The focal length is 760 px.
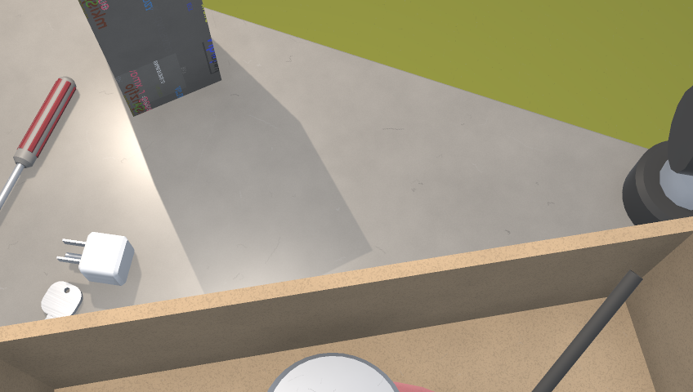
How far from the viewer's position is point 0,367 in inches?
16.07

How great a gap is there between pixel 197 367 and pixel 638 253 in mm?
284

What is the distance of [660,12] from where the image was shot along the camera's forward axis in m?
1.583

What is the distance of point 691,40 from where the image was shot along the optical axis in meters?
1.554

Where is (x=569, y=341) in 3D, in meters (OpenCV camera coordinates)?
(0.149, 0.097, 0.505)

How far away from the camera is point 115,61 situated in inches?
20.26

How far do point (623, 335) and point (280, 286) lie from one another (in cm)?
25.0

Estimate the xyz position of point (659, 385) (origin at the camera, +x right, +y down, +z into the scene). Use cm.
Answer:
(20.1, 12.2, 48.5)

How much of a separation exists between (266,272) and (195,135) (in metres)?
0.123

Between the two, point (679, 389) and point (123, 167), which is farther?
point (123, 167)

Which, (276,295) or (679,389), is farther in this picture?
(679,389)

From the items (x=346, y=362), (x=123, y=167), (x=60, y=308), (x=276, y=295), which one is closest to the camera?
(x=276, y=295)

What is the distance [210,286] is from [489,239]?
0.199 m

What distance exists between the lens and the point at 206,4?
157.9 cm

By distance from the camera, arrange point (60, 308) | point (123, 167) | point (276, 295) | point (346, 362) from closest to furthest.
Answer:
point (276, 295), point (346, 362), point (60, 308), point (123, 167)

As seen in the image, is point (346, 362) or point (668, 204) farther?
point (668, 204)

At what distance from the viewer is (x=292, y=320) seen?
43.9cm

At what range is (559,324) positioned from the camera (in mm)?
510

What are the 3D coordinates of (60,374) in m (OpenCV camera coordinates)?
(-0.173, 0.108, 0.458)

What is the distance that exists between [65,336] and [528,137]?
14.03 inches

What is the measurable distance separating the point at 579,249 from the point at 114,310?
0.816 feet

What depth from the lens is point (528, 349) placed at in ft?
1.649

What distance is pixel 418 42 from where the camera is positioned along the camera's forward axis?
1544 mm
